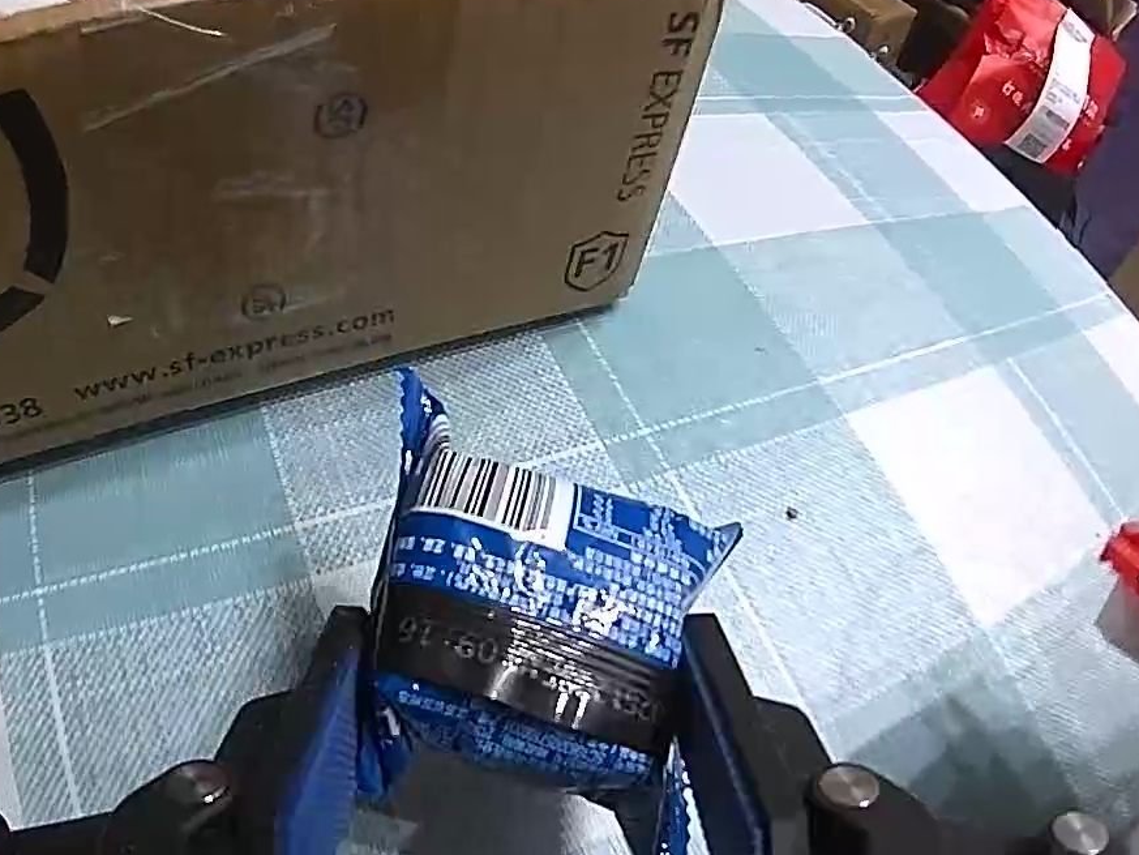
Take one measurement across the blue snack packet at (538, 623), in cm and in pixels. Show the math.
True span ≈ 4.4 cm
Edge pixels: (374, 596), (680, 648)
Span in pixels = √((680 − 374)² + (648 − 596)²) = 310 px
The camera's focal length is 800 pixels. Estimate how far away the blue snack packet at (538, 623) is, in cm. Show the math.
Distance from the camera = focal length × true span ÷ span in pixels = 800 × 4.4 ÷ 310 = 11.4 cm
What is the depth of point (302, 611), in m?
0.18
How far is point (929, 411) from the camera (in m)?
0.27
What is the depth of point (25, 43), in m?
0.11
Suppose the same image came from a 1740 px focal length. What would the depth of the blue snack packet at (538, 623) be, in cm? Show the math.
Distance from the camera = focal length × true span ÷ span in pixels = 1740 × 4.4 ÷ 310 = 24.7 cm
